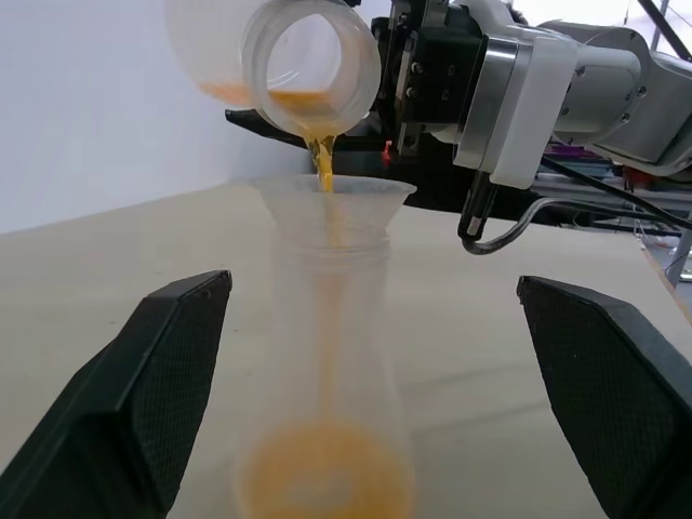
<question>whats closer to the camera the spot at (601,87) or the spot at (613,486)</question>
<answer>The spot at (613,486).</answer>
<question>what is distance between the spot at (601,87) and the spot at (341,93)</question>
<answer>About 12.0 centimetres.</answer>
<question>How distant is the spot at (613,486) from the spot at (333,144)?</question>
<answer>About 16.3 centimetres.</answer>
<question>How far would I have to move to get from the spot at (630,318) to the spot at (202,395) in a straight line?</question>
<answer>About 7.8 centimetres.</answer>
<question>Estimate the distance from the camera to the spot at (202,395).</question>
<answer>About 8.0 centimetres.</answer>
